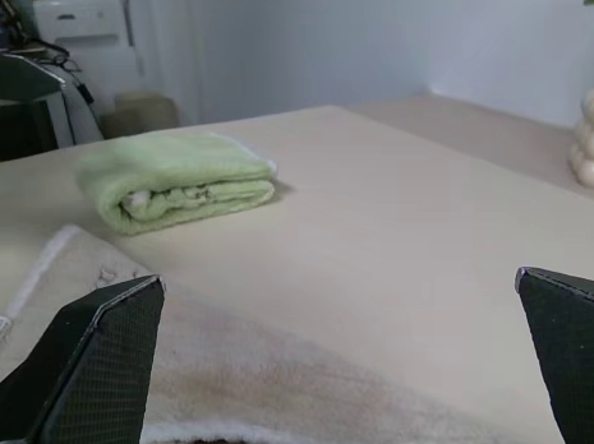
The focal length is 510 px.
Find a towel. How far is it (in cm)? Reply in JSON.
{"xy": [150, 181], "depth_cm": 40.8}
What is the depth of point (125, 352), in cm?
8.1
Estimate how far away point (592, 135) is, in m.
0.483
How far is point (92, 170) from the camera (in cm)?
43.9
